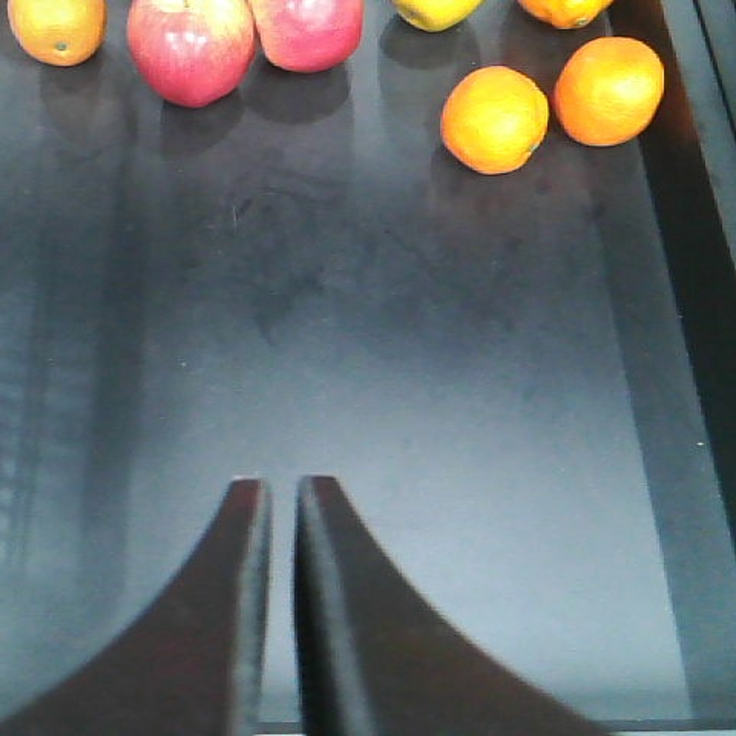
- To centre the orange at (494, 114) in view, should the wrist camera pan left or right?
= right
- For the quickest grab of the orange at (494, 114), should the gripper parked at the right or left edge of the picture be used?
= right
